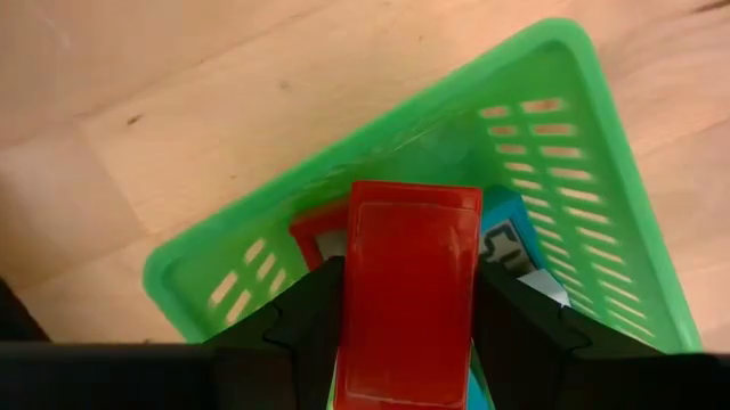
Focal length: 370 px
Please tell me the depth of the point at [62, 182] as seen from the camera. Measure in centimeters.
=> 13.5
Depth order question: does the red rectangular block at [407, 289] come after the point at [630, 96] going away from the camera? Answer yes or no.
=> no
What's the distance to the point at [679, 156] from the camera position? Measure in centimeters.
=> 15.1
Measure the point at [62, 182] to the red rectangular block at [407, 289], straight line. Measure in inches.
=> 5.3
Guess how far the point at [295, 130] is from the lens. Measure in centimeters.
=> 13.6
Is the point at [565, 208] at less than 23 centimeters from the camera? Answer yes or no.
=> yes
